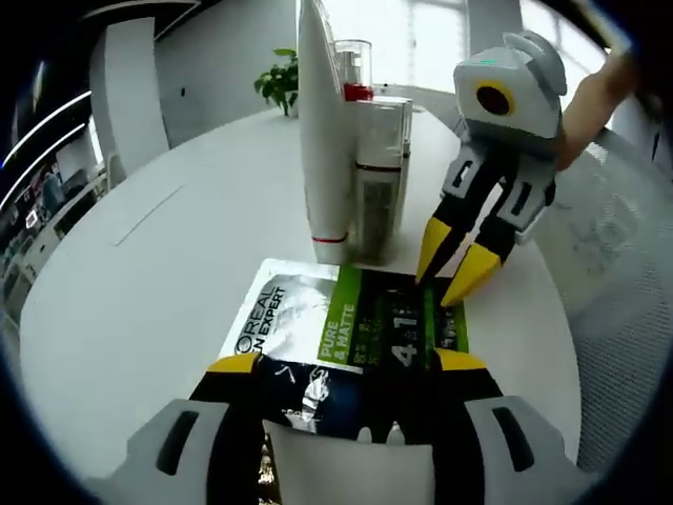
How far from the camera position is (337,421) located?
0.302 feet

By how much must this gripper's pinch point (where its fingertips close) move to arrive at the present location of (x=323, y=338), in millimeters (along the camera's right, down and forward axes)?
(-8, 2, 4)

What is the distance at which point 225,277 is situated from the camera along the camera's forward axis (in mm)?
172

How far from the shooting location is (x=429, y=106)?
70.38 inches

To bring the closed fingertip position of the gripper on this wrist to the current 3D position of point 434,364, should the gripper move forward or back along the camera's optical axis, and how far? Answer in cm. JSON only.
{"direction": "back", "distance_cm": 3.0}

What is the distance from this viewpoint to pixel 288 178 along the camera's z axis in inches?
12.27

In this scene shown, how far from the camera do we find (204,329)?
13.4 centimetres

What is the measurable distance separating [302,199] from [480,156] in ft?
0.655

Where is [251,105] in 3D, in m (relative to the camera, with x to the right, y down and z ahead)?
(-1.058, -1.736, 2.076)

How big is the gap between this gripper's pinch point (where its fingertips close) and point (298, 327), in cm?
2.7

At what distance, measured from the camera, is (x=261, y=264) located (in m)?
0.182

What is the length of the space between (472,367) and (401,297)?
77mm

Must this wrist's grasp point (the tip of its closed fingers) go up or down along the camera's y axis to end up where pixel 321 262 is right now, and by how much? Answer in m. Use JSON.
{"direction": "up", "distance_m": 0.042}

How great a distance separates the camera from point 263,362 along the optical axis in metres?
0.114

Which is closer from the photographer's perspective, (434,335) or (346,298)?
(434,335)

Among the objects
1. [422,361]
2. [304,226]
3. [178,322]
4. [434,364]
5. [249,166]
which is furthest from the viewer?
[249,166]

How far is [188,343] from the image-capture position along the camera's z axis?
124mm

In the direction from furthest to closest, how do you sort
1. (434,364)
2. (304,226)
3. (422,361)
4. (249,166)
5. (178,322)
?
(249,166) → (304,226) → (178,322) → (422,361) → (434,364)

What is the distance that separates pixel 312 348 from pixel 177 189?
0.402 m

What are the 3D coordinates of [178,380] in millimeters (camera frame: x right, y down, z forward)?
(-111, 87, 102)

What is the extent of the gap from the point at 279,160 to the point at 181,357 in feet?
1.177

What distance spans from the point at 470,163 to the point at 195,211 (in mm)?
325

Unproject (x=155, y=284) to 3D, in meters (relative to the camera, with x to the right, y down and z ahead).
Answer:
(-0.186, 0.033, 0.163)

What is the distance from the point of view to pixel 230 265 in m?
0.182

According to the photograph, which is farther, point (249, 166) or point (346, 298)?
point (249, 166)

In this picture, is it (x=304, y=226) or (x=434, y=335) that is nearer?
(x=434, y=335)

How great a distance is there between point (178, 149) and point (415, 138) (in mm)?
897
